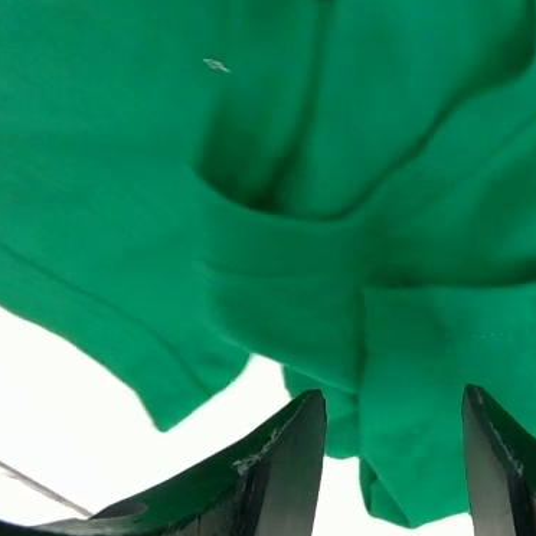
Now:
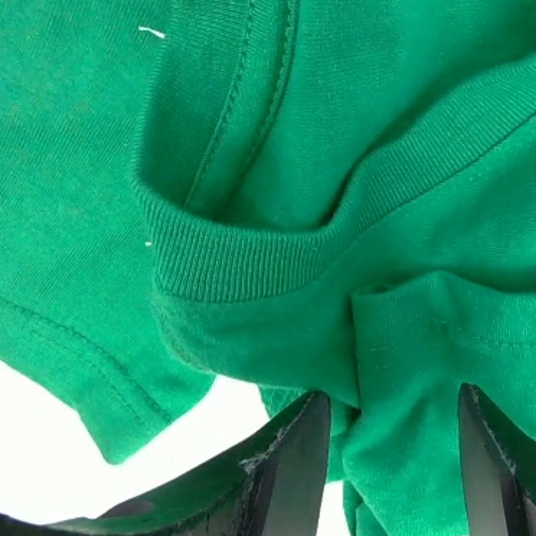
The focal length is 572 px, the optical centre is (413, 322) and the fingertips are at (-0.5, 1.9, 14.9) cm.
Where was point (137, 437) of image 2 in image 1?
[183, 408]
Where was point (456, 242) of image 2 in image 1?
[457, 239]
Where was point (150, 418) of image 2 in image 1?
[194, 392]
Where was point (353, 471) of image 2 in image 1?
[367, 449]
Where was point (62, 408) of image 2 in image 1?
[120, 384]
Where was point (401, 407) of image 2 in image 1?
[409, 392]
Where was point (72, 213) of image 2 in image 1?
[141, 214]
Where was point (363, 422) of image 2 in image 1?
[373, 405]
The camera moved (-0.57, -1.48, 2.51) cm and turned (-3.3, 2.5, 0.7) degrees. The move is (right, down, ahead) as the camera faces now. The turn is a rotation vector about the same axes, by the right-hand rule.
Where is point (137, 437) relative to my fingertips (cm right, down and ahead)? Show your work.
Match in image 1: (183, 408)
Lens distortion: small
With the camera's turn undone = (183, 408) rotated by (3.3, -2.5, -0.7) degrees = (156, 379)
Parallax in y = 379 - 437 = -58 px
Pixels from centre = 379 - 322 = 57 px
Depth = (focal length * move down - pixels from centre * move ahead) / parallax = (572 * (-1.48) - 57 * 2.51) / (-58) = (-846.56 - 143.07) / (-58) = -989.63 / (-58) = 17.1 cm
Right of the camera = (x - centre x) * depth / focal length = (137 - 413) * 17.1 / 572 = -8.3 cm
Down from the camera = (y - centre y) * depth / focal length = (437 - 322) * 17.1 / 572 = 3.4 cm
From the fingertips = (right, down, depth) - fingertips = (-8.3, 3.4, 17.1) - (-0.5, 1.9, 14.9) = (-7.8, 1.5, 2.2) cm
Is that point where the fingertips would close? no
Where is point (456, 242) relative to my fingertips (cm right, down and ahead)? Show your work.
Match in image 1: (457, 239)
Lens distortion: small
With the camera's turn undone = (457, 239) rotated by (3.3, -2.5, -0.7) degrees = (431, 205)
Parallax in y = 205 - 242 = -37 px
Pixels from centre = 205 - 322 = -117 px
Depth = (focal length * move down - pixels from centre * move ahead) / parallax = (572 * (-1.48) - (-117) * 2.51) / (-37) = (-846.56 - (-293.67)) / (-37) = -552.89 / (-37) = 14.9 cm
Right of the camera = (x - centre x) * depth / focal length = (456 - 413) * 14.9 / 572 = 1.1 cm
Down from the camera = (y - centre y) * depth / focal length = (242 - 322) * 14.9 / 572 = -2.1 cm
From the fingertips = (right, down, depth) - fingertips = (1.1, -2.1, 14.9) - (-0.5, 1.9, 14.9) = (1.6, -4.0, 0.0) cm
Is that point where the fingertips would close? no
